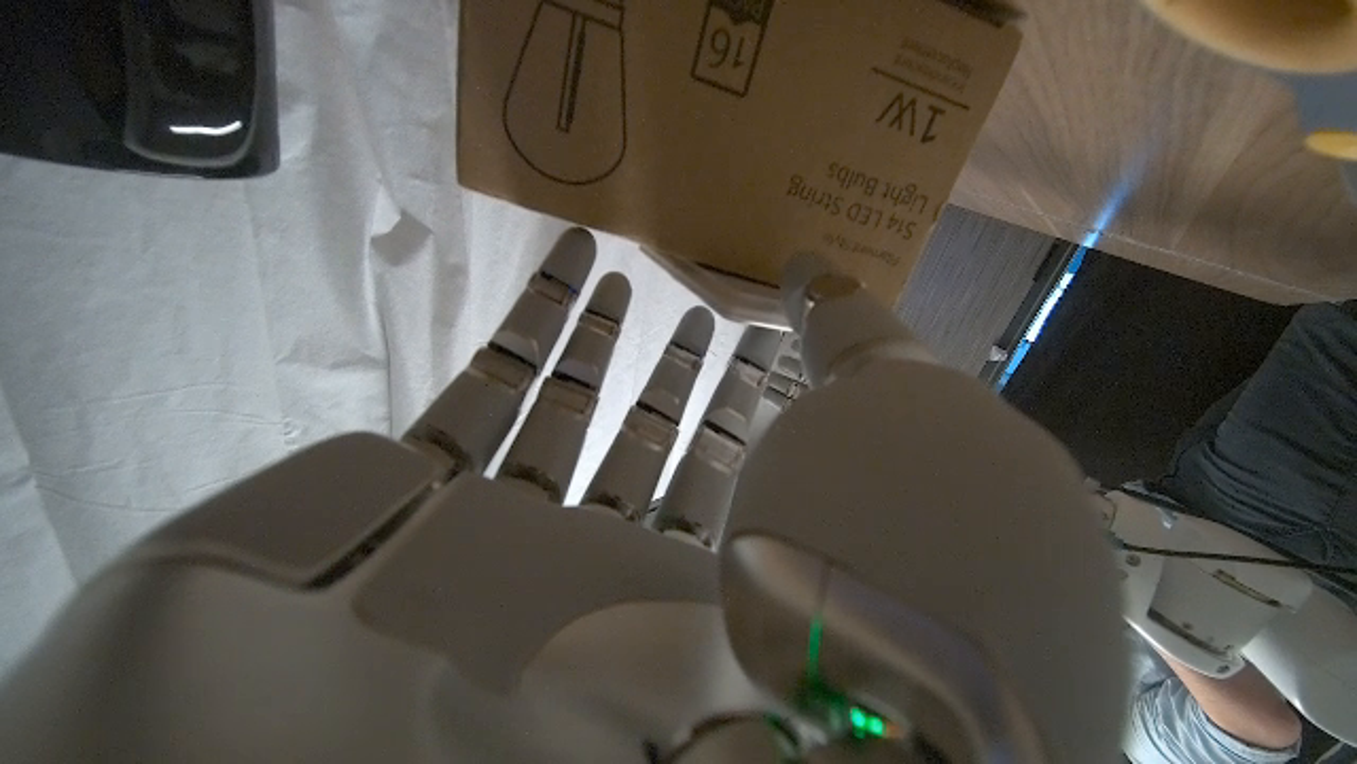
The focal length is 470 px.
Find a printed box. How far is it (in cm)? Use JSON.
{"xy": [721, 128], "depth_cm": 13.7}
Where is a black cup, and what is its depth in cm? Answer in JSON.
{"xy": [191, 85], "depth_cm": 10.9}
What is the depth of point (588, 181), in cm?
14.0
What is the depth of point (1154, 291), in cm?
143.0
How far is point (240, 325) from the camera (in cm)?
51.6
